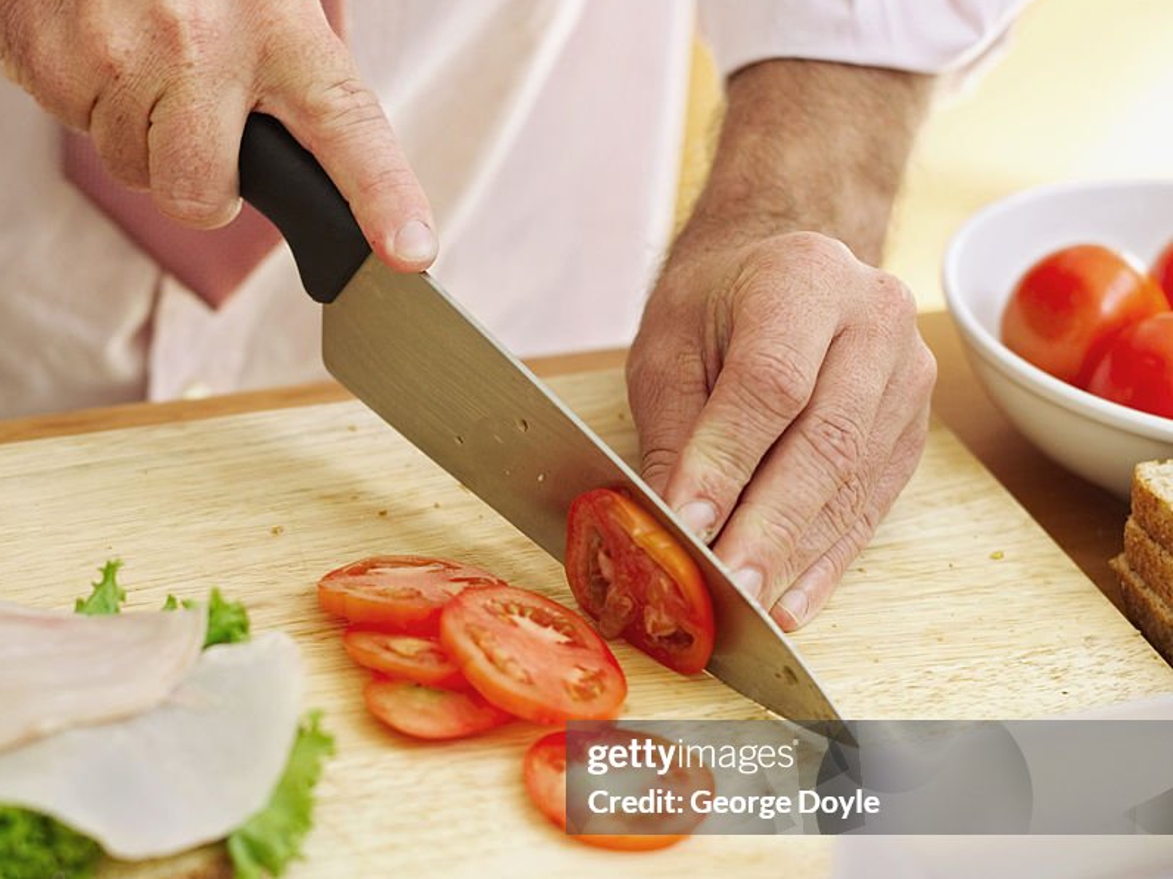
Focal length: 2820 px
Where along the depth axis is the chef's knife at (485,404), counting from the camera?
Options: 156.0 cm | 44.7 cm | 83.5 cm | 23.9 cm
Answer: 83.5 cm
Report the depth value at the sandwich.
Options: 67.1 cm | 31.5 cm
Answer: 67.1 cm
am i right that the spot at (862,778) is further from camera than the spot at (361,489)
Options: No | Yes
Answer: No
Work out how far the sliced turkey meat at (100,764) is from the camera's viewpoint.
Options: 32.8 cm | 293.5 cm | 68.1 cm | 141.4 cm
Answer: 68.1 cm
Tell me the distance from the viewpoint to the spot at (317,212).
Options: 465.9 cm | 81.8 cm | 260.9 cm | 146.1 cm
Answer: 81.8 cm
